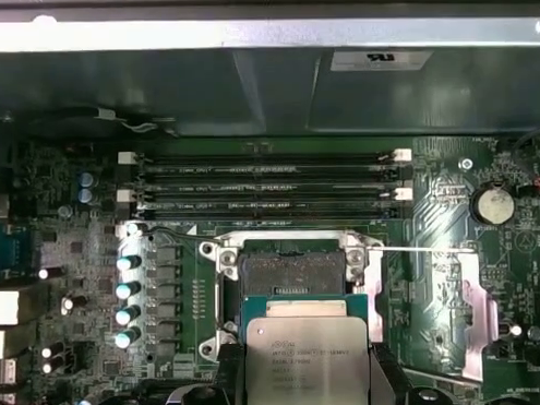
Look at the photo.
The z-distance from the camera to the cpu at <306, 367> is 6 inches.
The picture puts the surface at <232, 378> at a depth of 5 inches.
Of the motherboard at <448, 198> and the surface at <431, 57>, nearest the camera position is the surface at <431, 57>.
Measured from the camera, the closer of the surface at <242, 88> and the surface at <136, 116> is the surface at <242, 88>.
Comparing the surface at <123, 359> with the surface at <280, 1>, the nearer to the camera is the surface at <280, 1>.
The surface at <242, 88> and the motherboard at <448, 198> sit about 6 inches from each other.
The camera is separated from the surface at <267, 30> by 4 inches.
